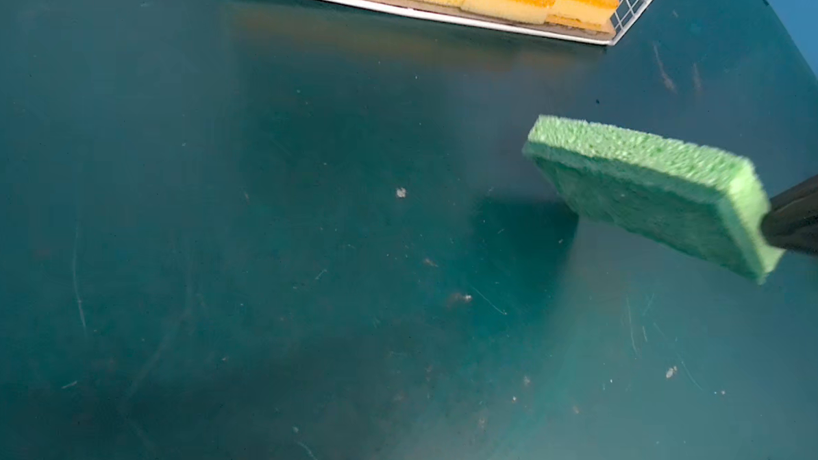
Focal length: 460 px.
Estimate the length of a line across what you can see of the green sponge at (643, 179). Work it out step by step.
True size ≈ 11.4 cm
Endpoints: (528, 137), (759, 222)
Size in the image = √((759 − 528)² + (222 − 137)²) = 246 px
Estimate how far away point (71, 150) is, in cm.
18.6
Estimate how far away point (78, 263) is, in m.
0.17
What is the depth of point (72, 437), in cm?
15.2
